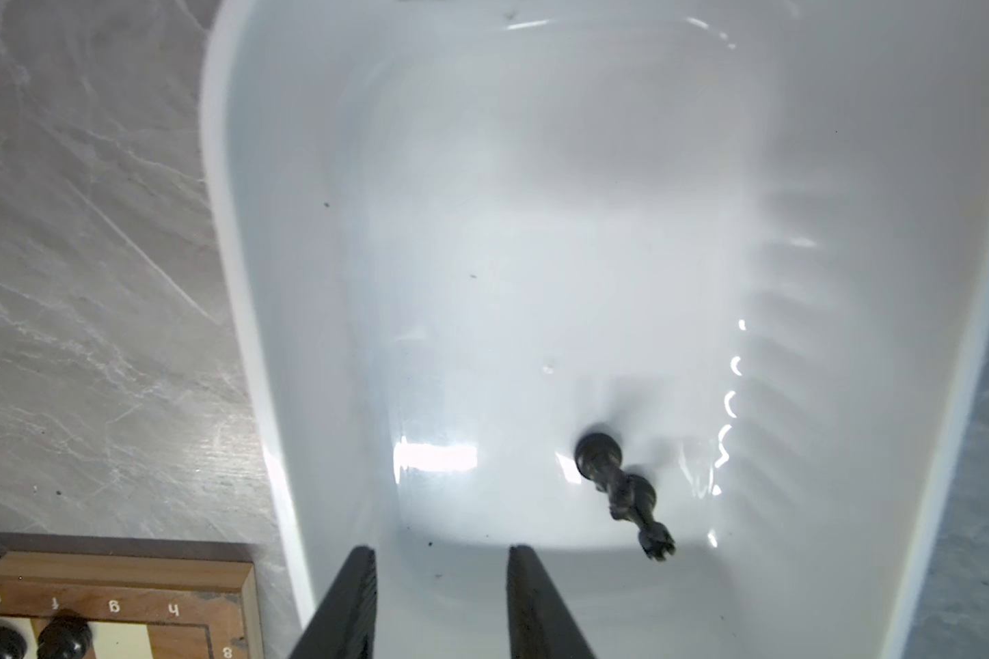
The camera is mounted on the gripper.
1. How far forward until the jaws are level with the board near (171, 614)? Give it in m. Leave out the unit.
0.059
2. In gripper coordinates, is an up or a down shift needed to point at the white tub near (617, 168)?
up
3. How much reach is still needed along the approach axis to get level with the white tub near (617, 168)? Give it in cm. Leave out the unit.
9.3
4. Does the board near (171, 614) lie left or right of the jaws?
left
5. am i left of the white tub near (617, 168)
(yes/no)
Yes.
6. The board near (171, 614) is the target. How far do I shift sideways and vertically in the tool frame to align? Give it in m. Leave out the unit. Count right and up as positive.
[-0.113, -0.109]
